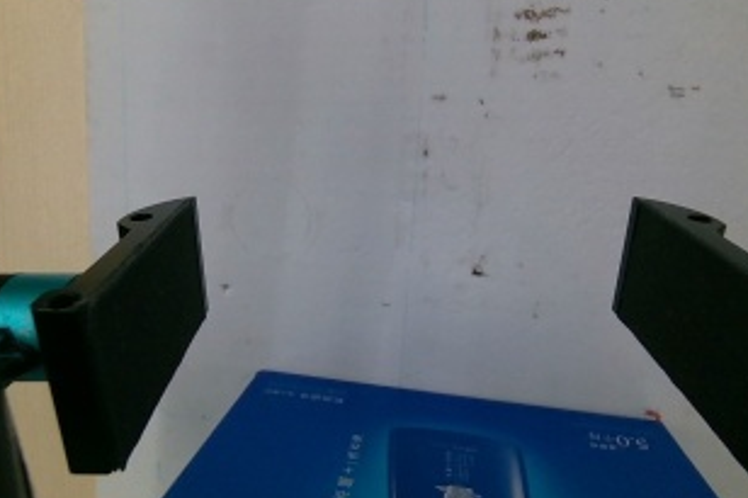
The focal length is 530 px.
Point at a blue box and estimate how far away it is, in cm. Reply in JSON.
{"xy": [326, 443], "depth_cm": 26.5}
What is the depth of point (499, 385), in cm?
31.8
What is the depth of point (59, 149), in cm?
34.9
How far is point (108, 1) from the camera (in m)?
0.310
